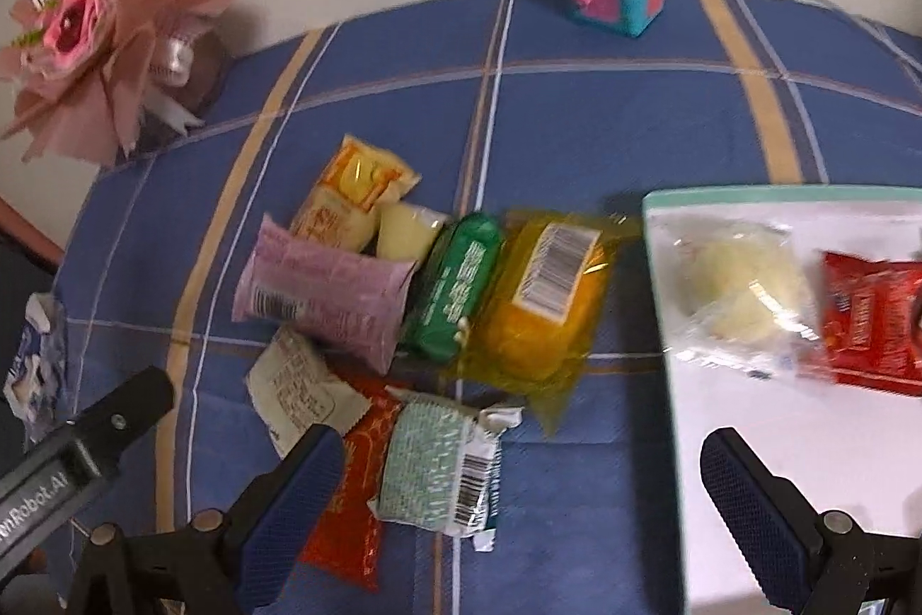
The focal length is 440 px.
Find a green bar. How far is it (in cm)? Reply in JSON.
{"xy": [451, 288], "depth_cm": 20.1}
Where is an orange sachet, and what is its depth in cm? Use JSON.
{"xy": [356, 192], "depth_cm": 24.9}
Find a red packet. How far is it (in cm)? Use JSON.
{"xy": [865, 327], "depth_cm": 16.7}
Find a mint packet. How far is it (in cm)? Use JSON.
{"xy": [434, 468], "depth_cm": 18.4}
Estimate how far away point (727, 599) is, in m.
0.160
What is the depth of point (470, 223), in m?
0.213
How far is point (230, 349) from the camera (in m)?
0.252
